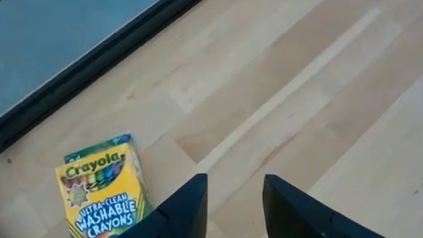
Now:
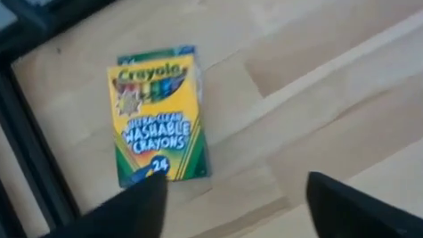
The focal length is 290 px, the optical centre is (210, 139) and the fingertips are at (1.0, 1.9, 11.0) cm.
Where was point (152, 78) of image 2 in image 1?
[96, 169]
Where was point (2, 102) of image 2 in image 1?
out of view
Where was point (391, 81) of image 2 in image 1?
[296, 127]
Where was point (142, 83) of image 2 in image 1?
[87, 175]
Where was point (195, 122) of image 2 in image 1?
[139, 198]
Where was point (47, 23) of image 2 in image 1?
out of view
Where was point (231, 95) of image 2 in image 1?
[168, 168]
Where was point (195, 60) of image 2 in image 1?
[132, 145]
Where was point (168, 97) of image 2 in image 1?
[112, 182]
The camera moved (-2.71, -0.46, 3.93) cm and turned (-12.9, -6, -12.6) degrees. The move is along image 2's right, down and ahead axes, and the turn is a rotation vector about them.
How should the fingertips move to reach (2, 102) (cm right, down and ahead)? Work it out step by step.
Same point in image 1: out of view, so can't triangulate
Depth by eye ≈ 25.2 cm
Right of the camera ≈ -18.3 cm
Down from the camera ≈ -3.2 cm
Offset = (right, down, depth) - fingertips = (-18.3, -3.2, 25.2) - (1.0, 1.9, 11.0) = (-19.3, -5.1, 14.2) cm
Would the fingertips close on that exact spot? no
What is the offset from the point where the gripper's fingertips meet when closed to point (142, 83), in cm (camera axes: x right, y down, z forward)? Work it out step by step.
Same point in image 1: (87, 175)
Lens distortion: small
Without the rotation = (87, 175) rotated by (12.9, 6, 12.6) degrees = (123, 86)
Parallax in x = 123 - 142 = -19 px
Pixels from centre = 123 - 210 = -87 px
Depth = (focal length * move right - pixels from centre * move ahead) / parallax = (290 * (-2.71) - (-87) * 3.93) / (-19) = (-785.9 - (-341.91)) / (-19) = -443.99 / (-19) = 23.4 cm
Right of the camera = (x - centre x) * depth / focal length = (142 - 210) * 23.4 / 290 = -5.5 cm
Down from the camera = (y - centre y) * depth / focal length = (83 - 139) * 23.4 / 290 = -4.5 cm
Offset = (right, down, depth) - fingertips = (-5.5, -4.5, 23.4) - (1.0, 1.9, 11.0) = (-6.5, -6.4, 12.4) cm
Would the fingertips close on that exact spot? no
